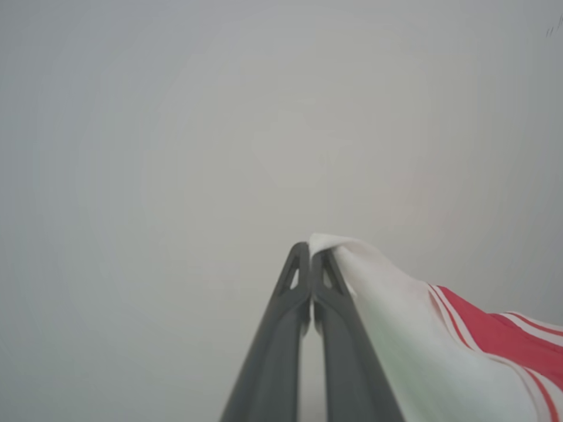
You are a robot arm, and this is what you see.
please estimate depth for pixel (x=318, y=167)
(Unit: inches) about 16.8 in
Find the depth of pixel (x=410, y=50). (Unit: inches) about 15.5 in
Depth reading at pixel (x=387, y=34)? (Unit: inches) about 15.5 in
